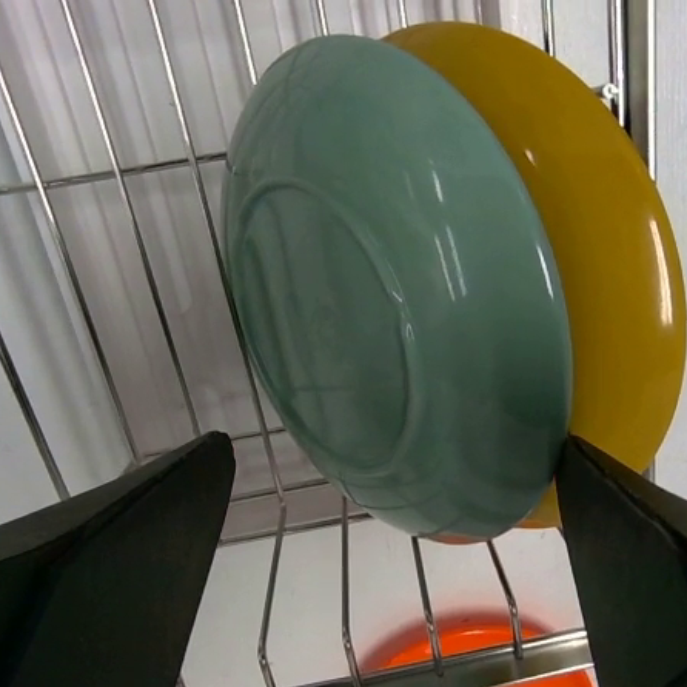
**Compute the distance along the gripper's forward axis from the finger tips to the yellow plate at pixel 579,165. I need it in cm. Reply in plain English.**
About 3.3 cm, forward only.

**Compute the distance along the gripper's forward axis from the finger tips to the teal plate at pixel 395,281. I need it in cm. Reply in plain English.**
About 1.9 cm, forward only.

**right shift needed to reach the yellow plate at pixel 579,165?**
Yes.

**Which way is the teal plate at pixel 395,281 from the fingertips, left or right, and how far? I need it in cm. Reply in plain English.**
It's 0.1 cm to the right.

